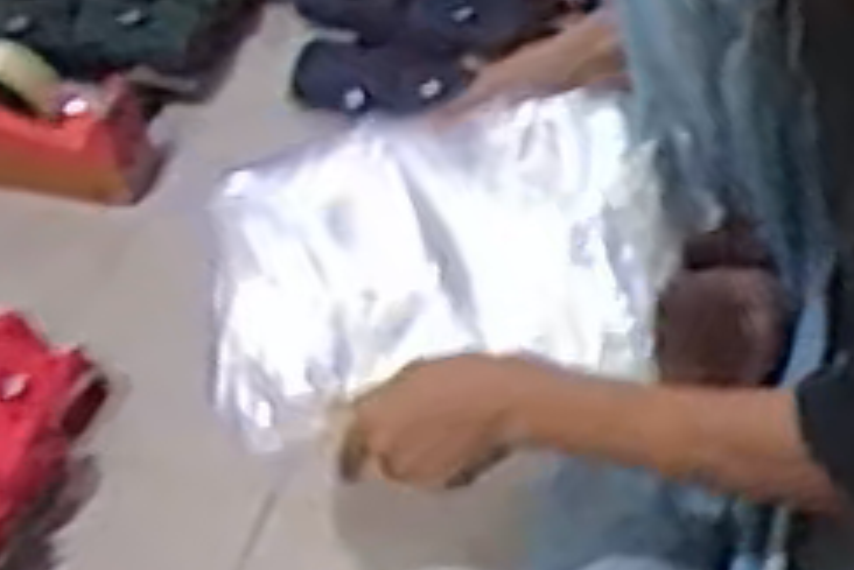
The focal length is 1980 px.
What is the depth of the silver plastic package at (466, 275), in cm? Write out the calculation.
Endpoints: (213, 332), (674, 239)
Physical size ≈ 28.8 cm
Size in the image = √((674 − 213)² + (332 − 239)²) = 470 px
Depth = focal length × physical size / size in the image = 1980 × 28.8 / 470 = 121.3 cm
